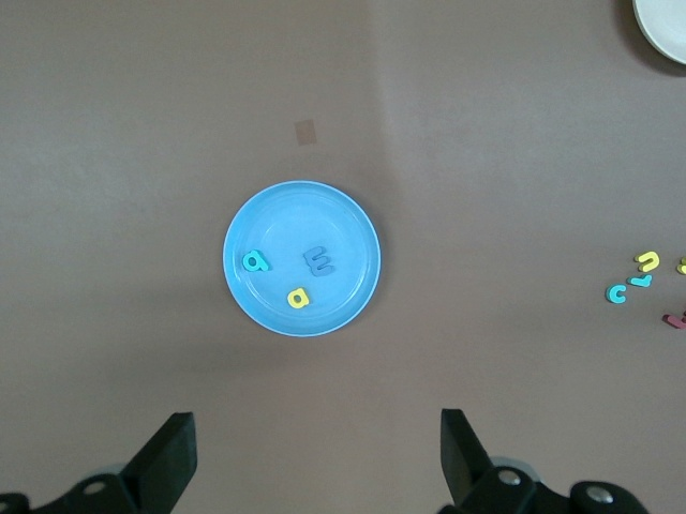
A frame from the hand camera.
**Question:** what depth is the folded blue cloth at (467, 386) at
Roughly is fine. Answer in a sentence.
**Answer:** There isn't a folded blue cloth in this view.

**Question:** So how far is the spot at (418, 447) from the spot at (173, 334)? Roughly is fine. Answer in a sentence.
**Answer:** Measured in 3D, the distance from the spot at (418, 447) to the spot at (173, 334) is 0.37 meters.

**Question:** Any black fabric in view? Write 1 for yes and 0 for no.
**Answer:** 0

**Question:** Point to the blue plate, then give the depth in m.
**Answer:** (321, 209), 0.53 meters

